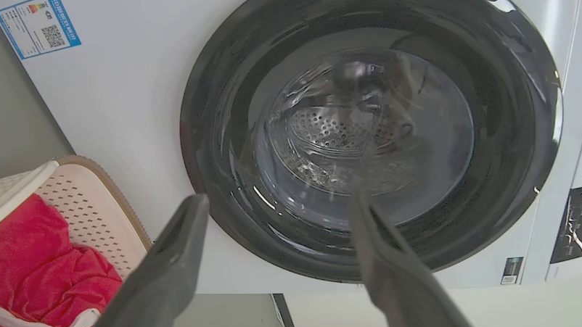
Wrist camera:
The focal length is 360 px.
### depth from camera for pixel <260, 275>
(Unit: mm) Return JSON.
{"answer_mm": 728}

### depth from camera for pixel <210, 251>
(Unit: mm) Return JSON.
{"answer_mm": 704}

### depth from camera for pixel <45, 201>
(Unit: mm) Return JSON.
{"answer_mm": 527}

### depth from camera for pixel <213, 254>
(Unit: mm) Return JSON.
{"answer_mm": 709}

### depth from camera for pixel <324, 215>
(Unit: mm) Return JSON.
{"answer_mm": 643}

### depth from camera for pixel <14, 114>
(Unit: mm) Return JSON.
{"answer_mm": 542}

